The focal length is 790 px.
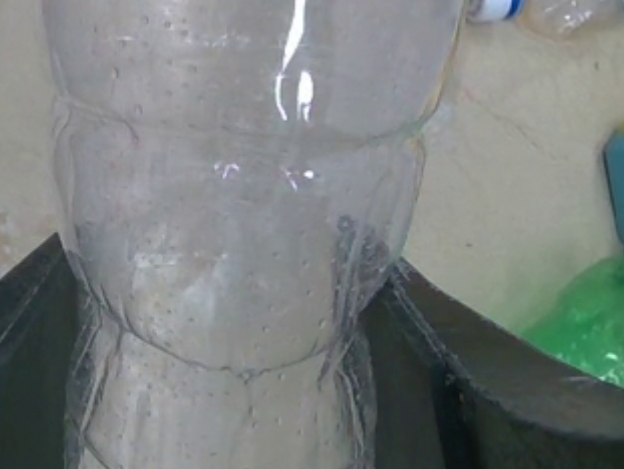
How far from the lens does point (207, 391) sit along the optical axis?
0.14 m

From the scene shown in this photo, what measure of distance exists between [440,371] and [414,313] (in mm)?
19

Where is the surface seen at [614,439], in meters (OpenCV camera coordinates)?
(0.017, 0.012, 0.048)

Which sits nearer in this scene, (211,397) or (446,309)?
(446,309)

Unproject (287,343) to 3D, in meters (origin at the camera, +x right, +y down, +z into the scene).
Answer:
(-0.004, 0.019, 0.139)

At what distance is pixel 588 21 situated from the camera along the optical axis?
393 mm

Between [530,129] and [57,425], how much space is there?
1.034 feet

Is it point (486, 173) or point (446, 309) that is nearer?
point (446, 309)

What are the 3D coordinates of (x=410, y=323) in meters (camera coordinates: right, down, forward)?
(0.012, 0.011, 0.099)

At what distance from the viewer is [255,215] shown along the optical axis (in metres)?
0.14

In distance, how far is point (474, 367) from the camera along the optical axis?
0.09m

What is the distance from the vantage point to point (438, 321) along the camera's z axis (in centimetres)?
10.0

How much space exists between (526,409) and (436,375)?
0.052ft

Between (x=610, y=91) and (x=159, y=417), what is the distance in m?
0.33

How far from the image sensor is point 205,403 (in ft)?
0.45

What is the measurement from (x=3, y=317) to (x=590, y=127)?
0.35m

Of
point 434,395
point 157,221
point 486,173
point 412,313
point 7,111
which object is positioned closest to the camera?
point 434,395

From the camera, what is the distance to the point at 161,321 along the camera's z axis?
0.14 metres

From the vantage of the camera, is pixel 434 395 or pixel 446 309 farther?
pixel 446 309

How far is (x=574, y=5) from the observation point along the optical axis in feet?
1.27

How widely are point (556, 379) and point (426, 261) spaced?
0.924 ft

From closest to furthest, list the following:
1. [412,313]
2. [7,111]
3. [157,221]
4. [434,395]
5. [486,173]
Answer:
[434,395]
[412,313]
[157,221]
[7,111]
[486,173]

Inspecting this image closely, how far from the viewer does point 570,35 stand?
1.285 feet
